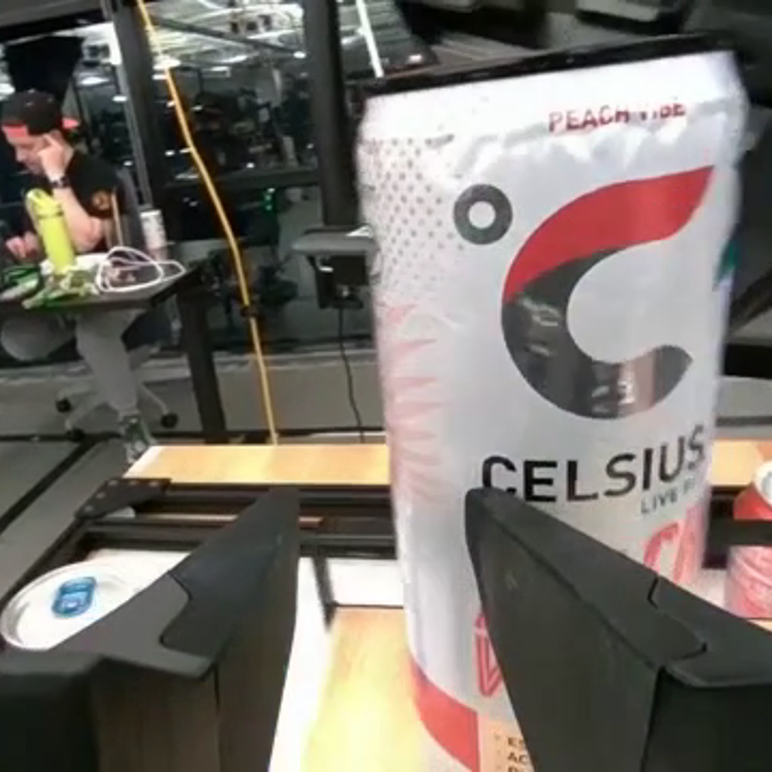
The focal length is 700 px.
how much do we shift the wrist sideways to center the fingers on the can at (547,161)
It's 0.020 m right.
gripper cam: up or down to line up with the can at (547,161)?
Go up.
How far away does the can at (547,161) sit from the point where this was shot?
It's 0.093 m away.
